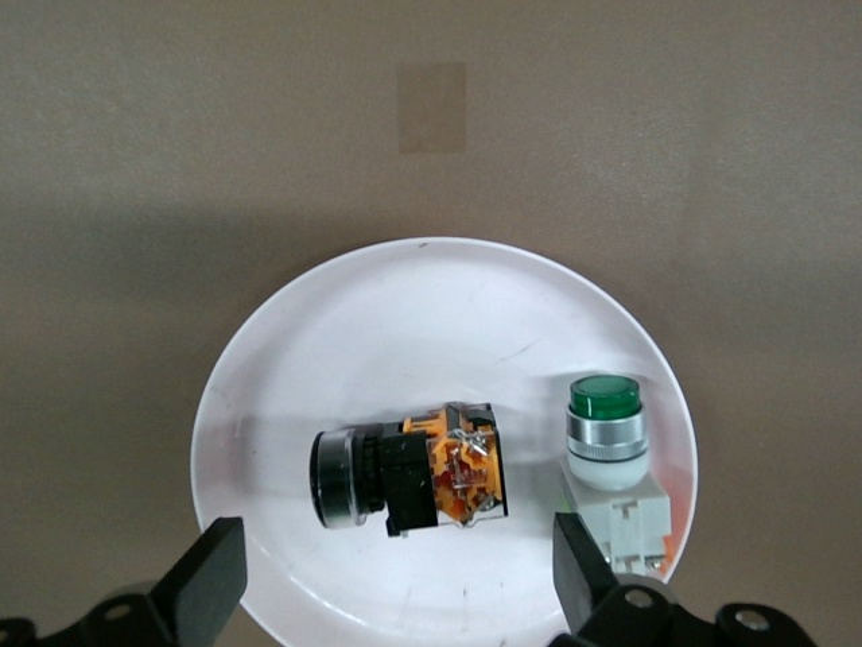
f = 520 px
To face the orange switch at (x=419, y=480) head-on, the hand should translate zero centimetres right and one centimetre up.
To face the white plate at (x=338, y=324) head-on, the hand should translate three centimetres left and six centimetres up.
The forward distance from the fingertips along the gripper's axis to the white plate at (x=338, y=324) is four centimetres.
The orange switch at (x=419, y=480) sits eighteen centimetres from the camera.
